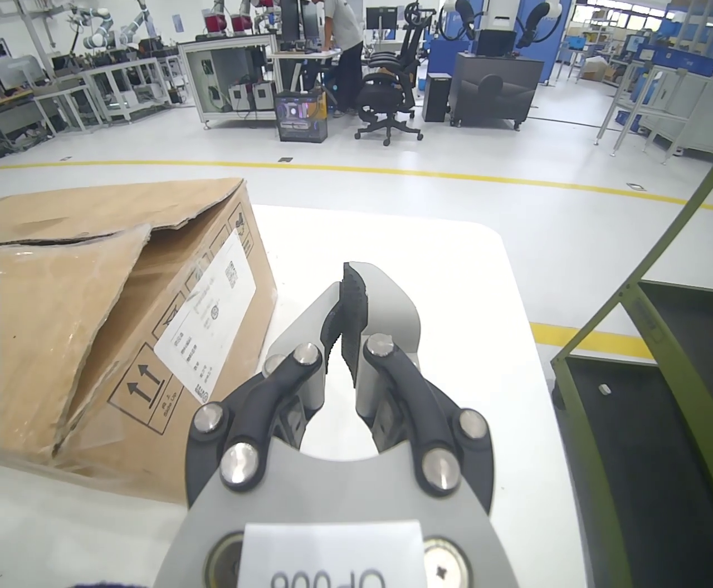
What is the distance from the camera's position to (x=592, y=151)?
2.42 metres

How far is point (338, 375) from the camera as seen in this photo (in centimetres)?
28.8

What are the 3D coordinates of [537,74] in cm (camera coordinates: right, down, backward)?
(190.6, -208.4, -241.8)

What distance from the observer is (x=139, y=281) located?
162mm

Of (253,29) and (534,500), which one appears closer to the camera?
(534,500)

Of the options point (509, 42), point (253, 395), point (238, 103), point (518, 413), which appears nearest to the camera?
point (253, 395)

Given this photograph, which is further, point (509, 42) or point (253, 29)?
point (253, 29)

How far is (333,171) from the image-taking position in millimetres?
2184

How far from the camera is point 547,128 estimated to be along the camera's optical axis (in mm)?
2881

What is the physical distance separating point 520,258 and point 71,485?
1.65 meters

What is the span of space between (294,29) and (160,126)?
223.5 centimetres

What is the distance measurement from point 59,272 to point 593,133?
437.4 centimetres

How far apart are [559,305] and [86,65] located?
6.03 meters

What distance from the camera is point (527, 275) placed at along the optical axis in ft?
4.15

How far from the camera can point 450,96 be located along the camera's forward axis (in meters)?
2.93

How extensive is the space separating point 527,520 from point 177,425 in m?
0.27

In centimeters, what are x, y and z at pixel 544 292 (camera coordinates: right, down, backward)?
(90.9, 3.3, -117.8)

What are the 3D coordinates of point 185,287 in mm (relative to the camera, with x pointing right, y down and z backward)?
(-104, 1, -175)

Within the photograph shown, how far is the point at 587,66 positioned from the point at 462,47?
3800 millimetres

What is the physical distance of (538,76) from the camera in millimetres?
2426

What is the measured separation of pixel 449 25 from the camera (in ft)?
9.29

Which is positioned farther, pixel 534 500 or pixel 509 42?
pixel 509 42

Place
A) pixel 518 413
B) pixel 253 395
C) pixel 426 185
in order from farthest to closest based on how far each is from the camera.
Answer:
pixel 426 185
pixel 518 413
pixel 253 395
